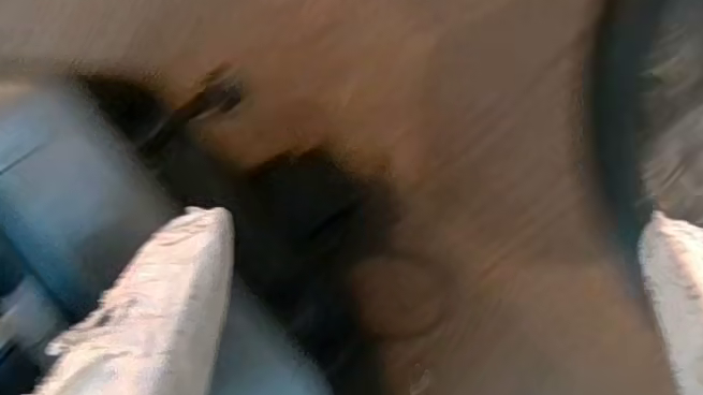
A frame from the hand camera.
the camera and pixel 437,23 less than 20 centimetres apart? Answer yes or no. no
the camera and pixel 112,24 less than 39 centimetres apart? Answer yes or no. no
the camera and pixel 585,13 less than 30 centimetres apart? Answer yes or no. no
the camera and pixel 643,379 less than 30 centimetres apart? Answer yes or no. no
